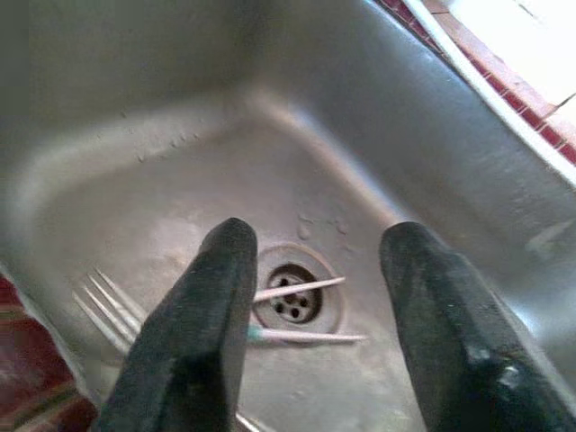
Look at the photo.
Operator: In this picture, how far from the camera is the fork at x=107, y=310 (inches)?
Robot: It's roughly 9.5 in from the lens.
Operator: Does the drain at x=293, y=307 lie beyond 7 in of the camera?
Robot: yes
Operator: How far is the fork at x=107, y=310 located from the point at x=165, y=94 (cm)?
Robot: About 17.5 cm.
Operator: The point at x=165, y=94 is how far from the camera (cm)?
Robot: It's 29.8 cm away.
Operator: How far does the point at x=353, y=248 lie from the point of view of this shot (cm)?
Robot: 34.4 cm or so.
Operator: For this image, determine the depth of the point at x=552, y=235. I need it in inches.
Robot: Somewhere near 11.4 in.
